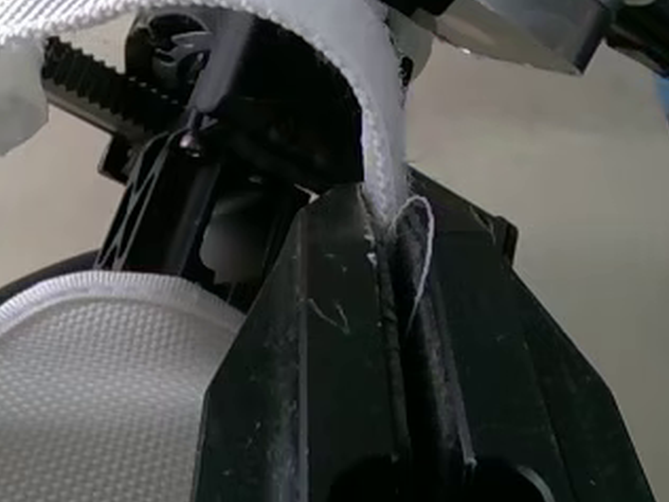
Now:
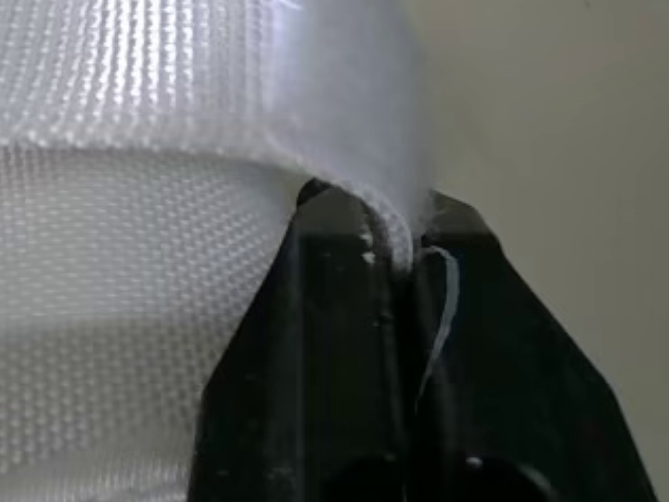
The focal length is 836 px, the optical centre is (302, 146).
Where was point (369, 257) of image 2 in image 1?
on the gripper
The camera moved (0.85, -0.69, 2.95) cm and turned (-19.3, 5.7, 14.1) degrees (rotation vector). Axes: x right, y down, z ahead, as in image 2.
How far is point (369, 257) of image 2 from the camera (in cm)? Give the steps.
Match in image 1: it moves with the camera, so can't triangulate
Depth ≈ 7.4 cm
